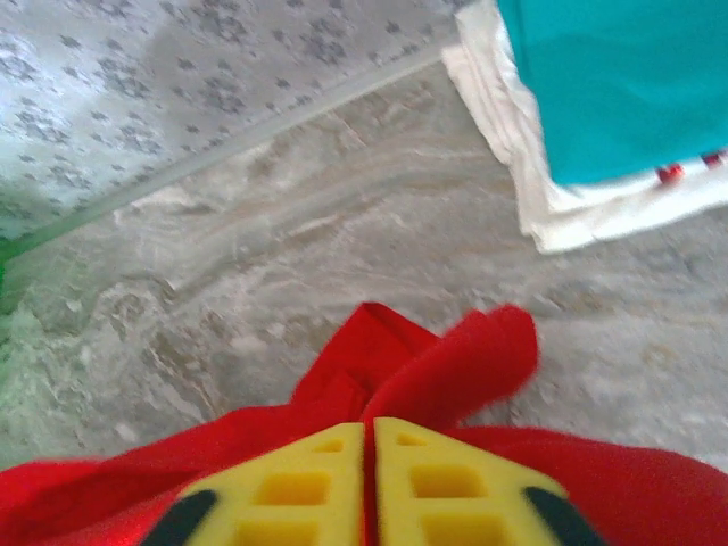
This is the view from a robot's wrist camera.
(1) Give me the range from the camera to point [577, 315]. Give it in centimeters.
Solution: approx. 27.2 centimeters
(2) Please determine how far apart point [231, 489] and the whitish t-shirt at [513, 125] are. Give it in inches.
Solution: approx. 11.6 inches
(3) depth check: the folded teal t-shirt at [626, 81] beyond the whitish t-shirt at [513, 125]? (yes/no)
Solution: no
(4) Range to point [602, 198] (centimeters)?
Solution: approx. 26.1 centimeters
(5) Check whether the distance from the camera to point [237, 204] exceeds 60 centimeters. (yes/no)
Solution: no
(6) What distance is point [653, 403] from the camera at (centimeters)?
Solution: approx. 24.4 centimeters
